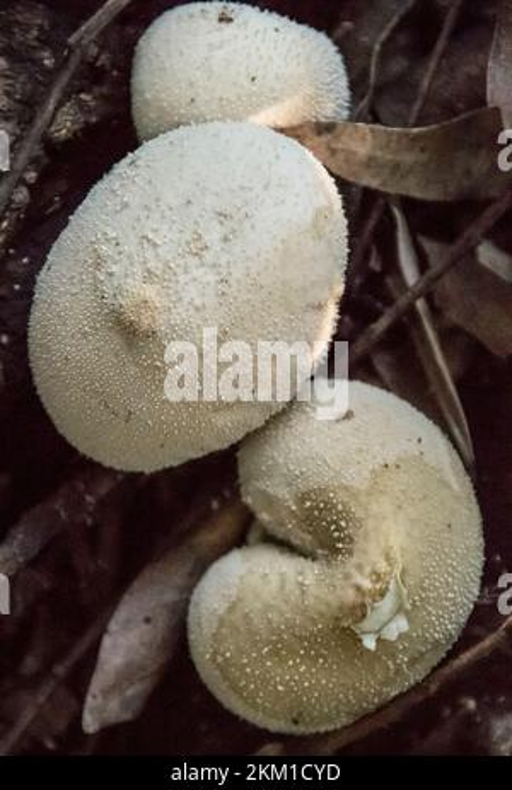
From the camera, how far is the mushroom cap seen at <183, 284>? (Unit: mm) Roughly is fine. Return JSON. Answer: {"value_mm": 179}
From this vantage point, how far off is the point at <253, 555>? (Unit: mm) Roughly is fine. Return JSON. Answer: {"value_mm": 196}
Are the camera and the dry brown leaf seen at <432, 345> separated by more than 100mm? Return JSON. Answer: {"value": true}
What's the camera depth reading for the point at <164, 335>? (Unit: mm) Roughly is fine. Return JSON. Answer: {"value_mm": 180}
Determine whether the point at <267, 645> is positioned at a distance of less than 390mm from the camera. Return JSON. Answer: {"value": true}
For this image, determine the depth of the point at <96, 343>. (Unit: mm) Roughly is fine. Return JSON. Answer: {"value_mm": 184}
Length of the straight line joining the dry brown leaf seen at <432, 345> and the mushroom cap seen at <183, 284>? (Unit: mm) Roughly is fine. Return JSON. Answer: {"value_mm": 37}
